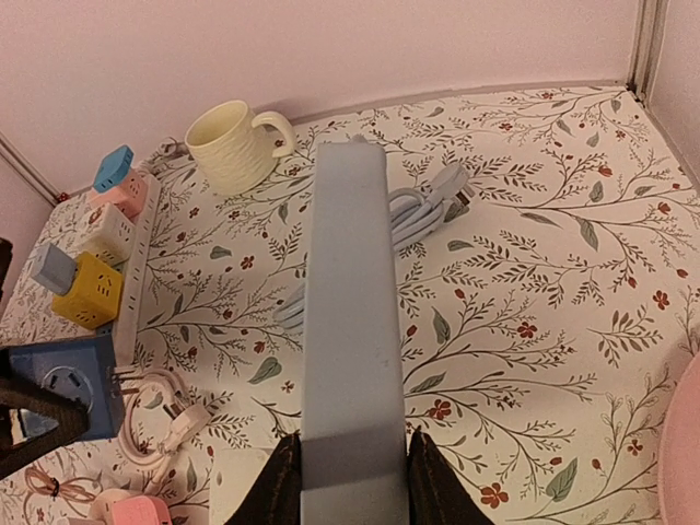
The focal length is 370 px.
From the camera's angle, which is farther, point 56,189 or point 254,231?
point 56,189

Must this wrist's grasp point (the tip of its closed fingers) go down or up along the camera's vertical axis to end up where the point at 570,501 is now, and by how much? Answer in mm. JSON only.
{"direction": "down", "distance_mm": 110}

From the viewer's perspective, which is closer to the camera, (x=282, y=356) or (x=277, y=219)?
(x=282, y=356)

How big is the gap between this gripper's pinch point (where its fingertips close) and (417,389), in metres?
0.183

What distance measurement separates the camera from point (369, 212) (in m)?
0.120

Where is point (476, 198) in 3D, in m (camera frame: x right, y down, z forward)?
(0.121, -0.060, 0.345)

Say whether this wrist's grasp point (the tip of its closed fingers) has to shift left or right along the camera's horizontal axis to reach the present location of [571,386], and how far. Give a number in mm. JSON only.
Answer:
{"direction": "right", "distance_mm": 159}

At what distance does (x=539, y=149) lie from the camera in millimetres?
358

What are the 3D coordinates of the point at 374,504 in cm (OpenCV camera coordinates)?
(0.5, 5.7, 7.5)

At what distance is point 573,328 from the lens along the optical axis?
0.825 ft

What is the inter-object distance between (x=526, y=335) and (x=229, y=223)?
1.118ft

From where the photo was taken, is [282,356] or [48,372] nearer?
[48,372]

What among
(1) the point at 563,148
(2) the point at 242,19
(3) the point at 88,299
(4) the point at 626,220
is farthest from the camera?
(2) the point at 242,19

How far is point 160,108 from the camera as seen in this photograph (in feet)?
1.720

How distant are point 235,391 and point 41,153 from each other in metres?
0.732

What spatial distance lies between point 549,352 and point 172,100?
0.604 m

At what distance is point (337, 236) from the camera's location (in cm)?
11.6

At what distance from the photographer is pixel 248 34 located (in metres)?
0.424

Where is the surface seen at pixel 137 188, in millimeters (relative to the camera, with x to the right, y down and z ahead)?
(-296, -99, 450)

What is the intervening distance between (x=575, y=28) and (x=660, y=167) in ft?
0.719

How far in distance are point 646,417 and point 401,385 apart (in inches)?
9.50

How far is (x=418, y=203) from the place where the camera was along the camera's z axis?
0.341 metres

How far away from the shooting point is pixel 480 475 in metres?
0.217

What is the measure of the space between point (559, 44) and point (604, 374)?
0.419 m

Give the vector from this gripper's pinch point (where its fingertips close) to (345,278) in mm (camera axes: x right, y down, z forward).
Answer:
(-3, -47, 15)

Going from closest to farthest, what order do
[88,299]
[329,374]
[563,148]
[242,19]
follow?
[329,374], [88,299], [563,148], [242,19]

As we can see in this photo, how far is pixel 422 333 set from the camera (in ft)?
0.947
